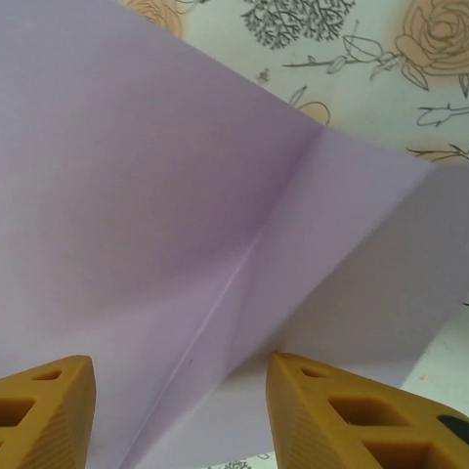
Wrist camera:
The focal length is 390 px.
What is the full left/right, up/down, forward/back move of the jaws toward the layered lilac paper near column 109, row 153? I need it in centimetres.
Left 1.9 centimetres, up 4.5 centimetres, forward 3.5 centimetres.
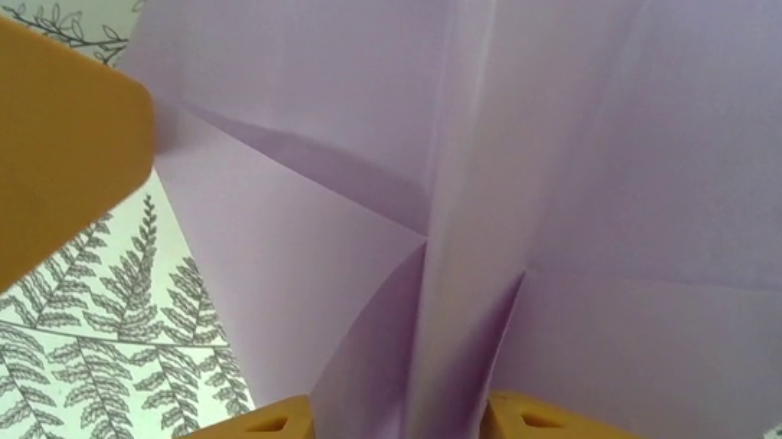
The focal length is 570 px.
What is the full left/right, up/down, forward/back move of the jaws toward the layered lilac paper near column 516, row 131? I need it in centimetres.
Right 2.1 centimetres, up 4.0 centimetres, forward 3.1 centimetres.
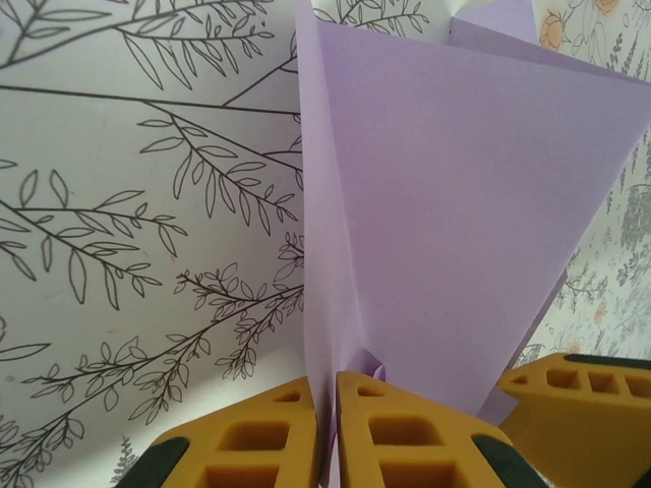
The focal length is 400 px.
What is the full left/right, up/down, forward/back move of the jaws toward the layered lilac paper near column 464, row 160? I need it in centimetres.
Right 3.3 centimetres, up 4.8 centimetres, forward 2.8 centimetres.
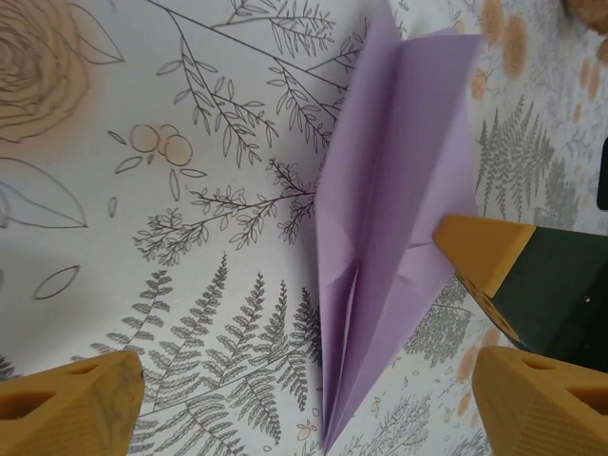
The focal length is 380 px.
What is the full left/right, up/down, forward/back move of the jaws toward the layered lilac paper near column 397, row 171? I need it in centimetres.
Right 3.9 centimetres, up 2.5 centimetres, forward 8.7 centimetres.
